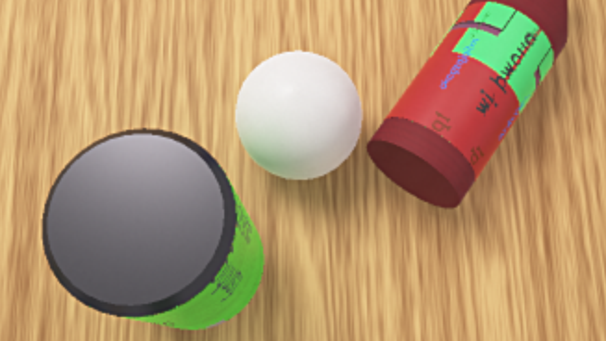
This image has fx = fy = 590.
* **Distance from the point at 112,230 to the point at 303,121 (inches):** 4 in
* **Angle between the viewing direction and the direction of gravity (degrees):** 18°
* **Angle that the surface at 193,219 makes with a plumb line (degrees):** 90°
